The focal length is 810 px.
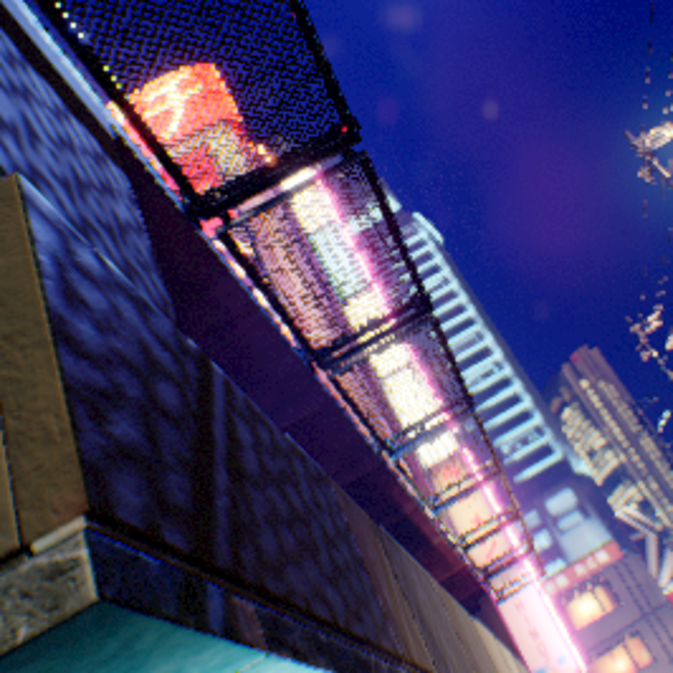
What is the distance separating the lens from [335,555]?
386 cm

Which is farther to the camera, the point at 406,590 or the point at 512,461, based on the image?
the point at 512,461

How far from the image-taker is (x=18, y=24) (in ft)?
12.1

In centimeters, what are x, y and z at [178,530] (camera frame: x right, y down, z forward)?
(-38, 46, 218)

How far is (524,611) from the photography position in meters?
23.3

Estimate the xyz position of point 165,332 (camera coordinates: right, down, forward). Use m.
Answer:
(-0.59, -0.04, 2.97)

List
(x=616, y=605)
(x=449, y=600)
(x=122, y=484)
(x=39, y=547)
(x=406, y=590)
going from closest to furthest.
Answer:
(x=39, y=547), (x=122, y=484), (x=406, y=590), (x=449, y=600), (x=616, y=605)

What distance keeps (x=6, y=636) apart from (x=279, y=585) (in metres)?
1.18

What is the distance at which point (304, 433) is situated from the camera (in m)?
8.53

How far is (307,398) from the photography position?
797 cm

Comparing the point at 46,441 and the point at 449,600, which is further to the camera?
the point at 449,600

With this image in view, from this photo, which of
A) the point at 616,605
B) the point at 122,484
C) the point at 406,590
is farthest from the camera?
the point at 616,605

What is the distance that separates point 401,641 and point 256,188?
284 cm

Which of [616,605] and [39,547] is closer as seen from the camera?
[39,547]

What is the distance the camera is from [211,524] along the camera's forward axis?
2.44 m

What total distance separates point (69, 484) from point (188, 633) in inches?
19.5

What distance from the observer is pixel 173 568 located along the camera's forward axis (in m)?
2.10

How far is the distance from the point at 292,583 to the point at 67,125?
7.07 ft

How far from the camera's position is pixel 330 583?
3491 millimetres

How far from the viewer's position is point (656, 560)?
45.4 m

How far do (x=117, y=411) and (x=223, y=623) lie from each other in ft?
1.99

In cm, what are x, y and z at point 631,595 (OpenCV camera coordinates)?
(1583, 1338, 4382)

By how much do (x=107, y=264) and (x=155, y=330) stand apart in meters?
0.29
